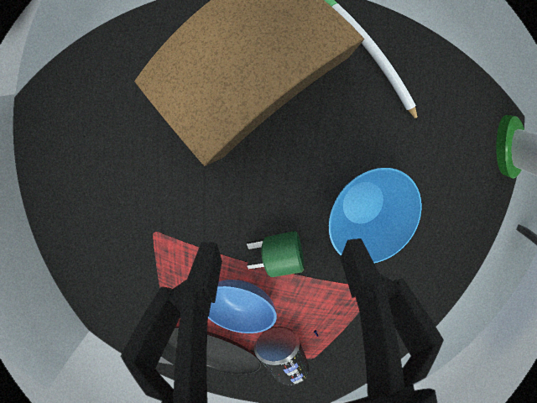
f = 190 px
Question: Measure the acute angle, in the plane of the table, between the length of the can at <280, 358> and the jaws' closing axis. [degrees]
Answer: 75°

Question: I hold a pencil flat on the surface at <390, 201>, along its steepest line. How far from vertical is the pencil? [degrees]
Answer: 31°

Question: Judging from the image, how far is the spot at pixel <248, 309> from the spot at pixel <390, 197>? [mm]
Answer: 219 millimeters

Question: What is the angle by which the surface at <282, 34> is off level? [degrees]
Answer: 0°

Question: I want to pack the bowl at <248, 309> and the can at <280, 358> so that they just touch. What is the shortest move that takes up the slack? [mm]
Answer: 31 millimeters

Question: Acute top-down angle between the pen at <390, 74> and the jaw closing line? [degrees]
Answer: 53°

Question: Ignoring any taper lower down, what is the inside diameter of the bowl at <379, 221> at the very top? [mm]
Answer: 81 millimeters

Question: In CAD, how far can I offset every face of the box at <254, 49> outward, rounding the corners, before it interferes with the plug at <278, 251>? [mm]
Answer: 82 millimeters

